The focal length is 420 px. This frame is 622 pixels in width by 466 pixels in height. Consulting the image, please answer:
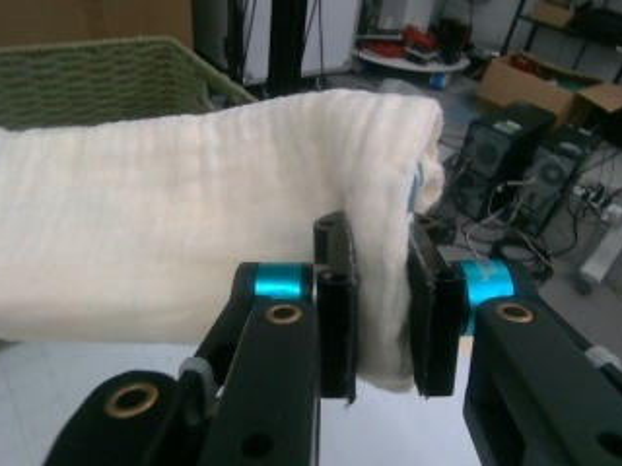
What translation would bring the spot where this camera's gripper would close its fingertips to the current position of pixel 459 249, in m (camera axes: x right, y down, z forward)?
(0.522, 0.053, 1.387)

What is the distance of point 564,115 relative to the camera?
6.943 feet

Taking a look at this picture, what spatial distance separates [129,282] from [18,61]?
42.8 centimetres

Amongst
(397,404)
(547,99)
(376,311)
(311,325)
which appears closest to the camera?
(311,325)

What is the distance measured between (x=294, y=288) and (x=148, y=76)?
516 millimetres

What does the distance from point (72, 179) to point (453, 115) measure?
100.19 inches

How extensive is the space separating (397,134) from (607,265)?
1646mm

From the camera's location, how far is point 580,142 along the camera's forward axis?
1.469 meters

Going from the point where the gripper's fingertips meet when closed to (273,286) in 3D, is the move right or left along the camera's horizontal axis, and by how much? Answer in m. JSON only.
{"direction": "left", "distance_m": 0.020}

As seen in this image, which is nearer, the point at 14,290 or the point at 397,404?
the point at 14,290

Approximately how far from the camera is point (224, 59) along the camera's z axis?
2158 millimetres

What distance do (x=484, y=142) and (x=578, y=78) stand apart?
1329 millimetres

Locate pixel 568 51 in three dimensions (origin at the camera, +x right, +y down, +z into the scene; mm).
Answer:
(1687, -1191, 2679)

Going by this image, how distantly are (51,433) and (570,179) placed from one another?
159.2 centimetres

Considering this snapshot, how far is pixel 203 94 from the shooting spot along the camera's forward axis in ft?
1.543

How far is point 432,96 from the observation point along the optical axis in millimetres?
2610

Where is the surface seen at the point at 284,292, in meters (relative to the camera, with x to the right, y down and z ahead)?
(-0.005, 0.011, 0.078)

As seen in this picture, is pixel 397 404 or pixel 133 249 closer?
pixel 133 249

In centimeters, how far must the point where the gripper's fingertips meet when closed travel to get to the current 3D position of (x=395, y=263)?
2.5

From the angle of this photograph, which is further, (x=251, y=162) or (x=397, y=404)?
(x=397, y=404)

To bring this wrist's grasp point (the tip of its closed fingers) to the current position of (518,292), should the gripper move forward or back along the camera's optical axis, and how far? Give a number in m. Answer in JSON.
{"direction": "back", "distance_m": 0.037}

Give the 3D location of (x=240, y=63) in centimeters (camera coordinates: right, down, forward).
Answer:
(-20.7, -50.0, 124.8)

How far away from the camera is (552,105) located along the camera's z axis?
2139 millimetres

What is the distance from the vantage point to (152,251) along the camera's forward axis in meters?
0.129

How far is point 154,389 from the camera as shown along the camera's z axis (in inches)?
2.12

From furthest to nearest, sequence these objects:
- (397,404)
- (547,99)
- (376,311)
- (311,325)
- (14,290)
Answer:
(547,99) > (397,404) > (14,290) > (376,311) > (311,325)

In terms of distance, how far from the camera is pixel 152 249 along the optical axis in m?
0.129
